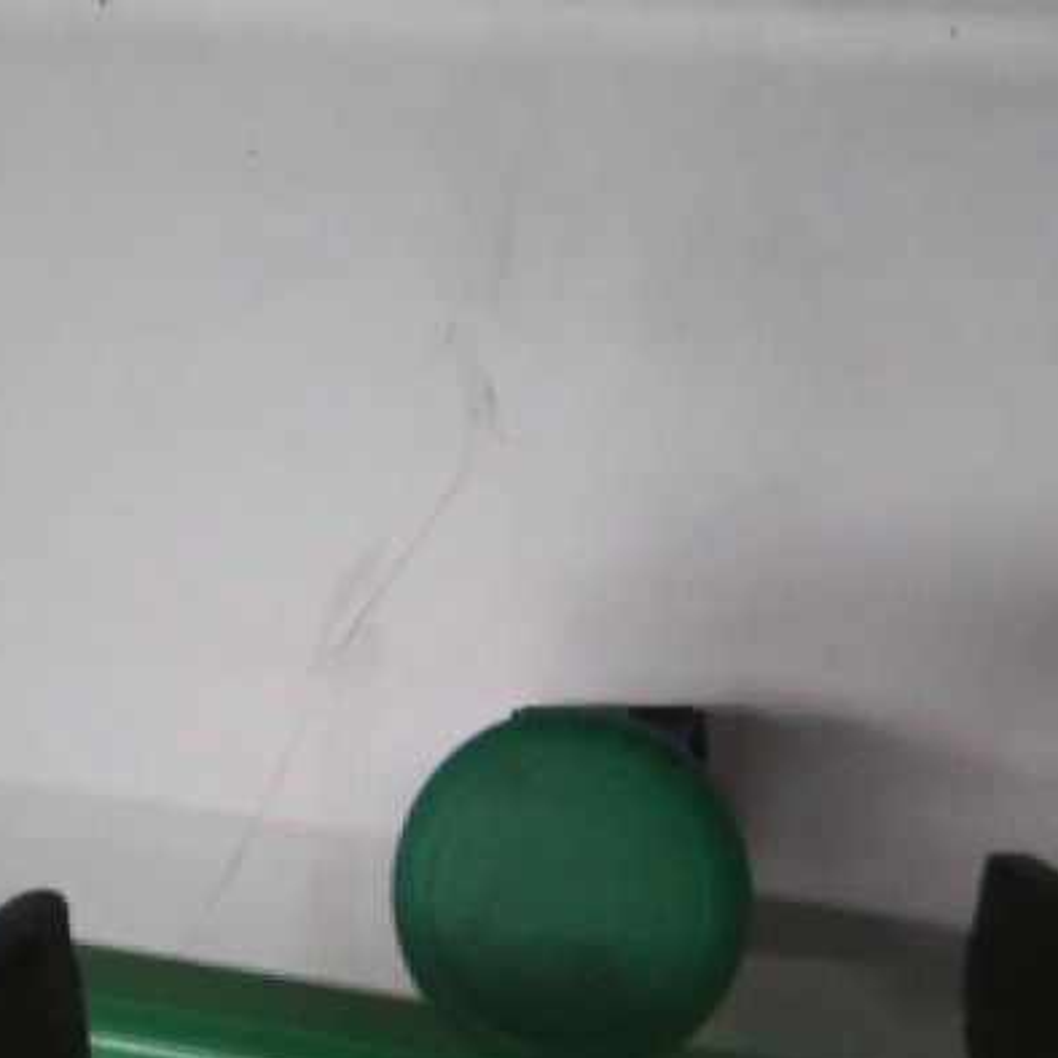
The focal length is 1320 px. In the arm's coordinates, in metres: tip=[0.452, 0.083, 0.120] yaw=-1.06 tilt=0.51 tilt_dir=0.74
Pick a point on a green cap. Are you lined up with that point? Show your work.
Green cap: at (575, 887)
Spot straight below the gripper: (575, 943)
Offset right in the picture: about 0.000 m
Offset up in the picture: about 0.006 m
Picture right, in the arm's axes = (cos(yaw), sin(yaw)) = (cos(-1.06), sin(-1.06)) = (0.489, -0.872)
Picture up, in the arm's axes = (-sin(yaw), cos(yaw)) = (0.872, 0.489)
Move = offset right * picture right + offset up * picture up = 0.000 * (0.489, -0.872) + 0.006 * (0.872, 0.489) = (0.005, 0.003) m
Goal = tip + move = (0.452, 0.083) + (0.005, 0.003) = (0.457, 0.086) m
Length of the move = sqrt(0.005^2 + 0.003^2) = 0.006 m
Lined up (within 0.02 m)? 0.006 < 0.02, so yes
